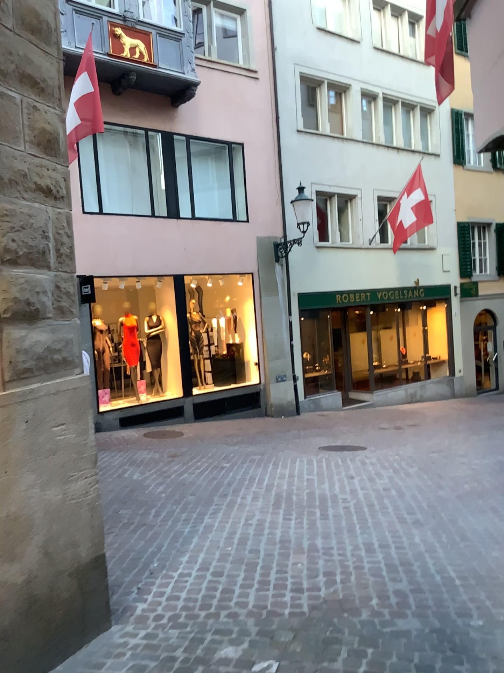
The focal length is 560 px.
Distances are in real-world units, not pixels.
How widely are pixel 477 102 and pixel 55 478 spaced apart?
10.9ft

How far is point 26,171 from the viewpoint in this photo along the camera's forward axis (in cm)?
264

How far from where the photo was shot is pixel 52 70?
2850 millimetres

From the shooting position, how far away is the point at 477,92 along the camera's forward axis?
11.7 ft

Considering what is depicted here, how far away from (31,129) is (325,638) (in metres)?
2.88

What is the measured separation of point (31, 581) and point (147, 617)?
878mm

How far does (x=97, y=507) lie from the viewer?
306 cm

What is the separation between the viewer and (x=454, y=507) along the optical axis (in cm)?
478

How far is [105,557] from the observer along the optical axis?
4.02 m

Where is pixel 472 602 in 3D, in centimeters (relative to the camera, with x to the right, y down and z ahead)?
(126, 155, 320)

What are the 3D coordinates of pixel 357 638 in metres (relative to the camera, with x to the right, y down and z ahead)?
(0.53, 1.54, 2.80)

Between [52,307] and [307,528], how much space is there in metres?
2.75

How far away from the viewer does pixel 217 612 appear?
3148 millimetres

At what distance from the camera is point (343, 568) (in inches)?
145

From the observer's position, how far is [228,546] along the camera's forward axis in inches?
161

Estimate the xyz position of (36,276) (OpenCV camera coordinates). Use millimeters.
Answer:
(-1011, -250, 2650)
